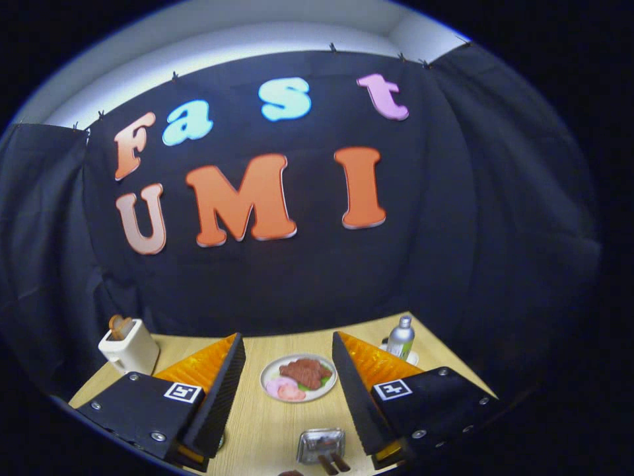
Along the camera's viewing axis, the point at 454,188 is 709 mm out.
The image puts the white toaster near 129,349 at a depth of 349 mm.
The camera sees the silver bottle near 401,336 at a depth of 414 mm.
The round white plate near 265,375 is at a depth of 462 mm.
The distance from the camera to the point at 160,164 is 617 mm.
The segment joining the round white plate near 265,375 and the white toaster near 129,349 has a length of 407 mm.
